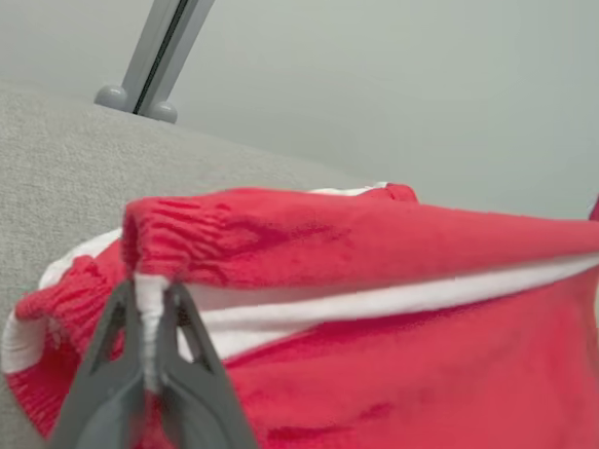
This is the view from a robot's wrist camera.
How far away does the spot at (541, 92) sit from the point where this was shot?
[A] 949mm
[B] 514mm
A

For this image, determine the depth of the spot at (342, 25).
[A] 255mm
[B] 712mm
[C] 426mm
[D] 153mm
B

the camera and the spot at (151, 109) less than 1000mm apart?
[A] Yes
[B] No
A

